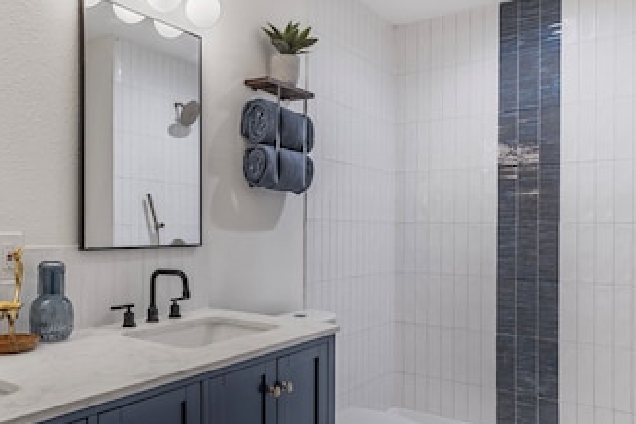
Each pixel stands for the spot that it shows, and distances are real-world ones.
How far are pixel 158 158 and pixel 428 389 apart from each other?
221 cm

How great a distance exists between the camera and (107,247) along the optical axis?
162 cm

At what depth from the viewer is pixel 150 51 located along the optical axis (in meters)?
1.79

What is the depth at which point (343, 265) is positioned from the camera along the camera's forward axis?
2876 mm

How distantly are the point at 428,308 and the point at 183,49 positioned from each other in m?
2.09

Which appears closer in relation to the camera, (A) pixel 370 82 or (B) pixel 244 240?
(B) pixel 244 240

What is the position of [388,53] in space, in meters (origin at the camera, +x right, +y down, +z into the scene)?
(0.38, -0.92, 3.43)

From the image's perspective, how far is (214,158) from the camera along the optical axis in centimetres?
207

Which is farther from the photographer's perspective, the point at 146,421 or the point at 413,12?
the point at 413,12

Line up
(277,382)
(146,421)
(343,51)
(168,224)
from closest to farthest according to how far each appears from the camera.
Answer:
(146,421) < (277,382) < (168,224) < (343,51)

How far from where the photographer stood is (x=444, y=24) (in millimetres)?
3354

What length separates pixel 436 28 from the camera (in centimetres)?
338

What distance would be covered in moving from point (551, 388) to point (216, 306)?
1.88m

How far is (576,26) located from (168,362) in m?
2.71

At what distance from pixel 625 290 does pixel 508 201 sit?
68cm

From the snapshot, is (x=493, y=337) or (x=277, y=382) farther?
(x=493, y=337)

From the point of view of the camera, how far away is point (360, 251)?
305 centimetres

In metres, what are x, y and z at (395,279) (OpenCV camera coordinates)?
(0.44, 0.40, 3.42)

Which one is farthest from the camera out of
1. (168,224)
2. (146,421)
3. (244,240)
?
(244,240)

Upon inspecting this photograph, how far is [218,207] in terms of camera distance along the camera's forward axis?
2.08m

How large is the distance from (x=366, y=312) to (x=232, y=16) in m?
1.68

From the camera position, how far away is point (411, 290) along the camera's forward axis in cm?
337

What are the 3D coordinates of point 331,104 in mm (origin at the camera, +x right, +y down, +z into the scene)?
(49, -523, 2814)
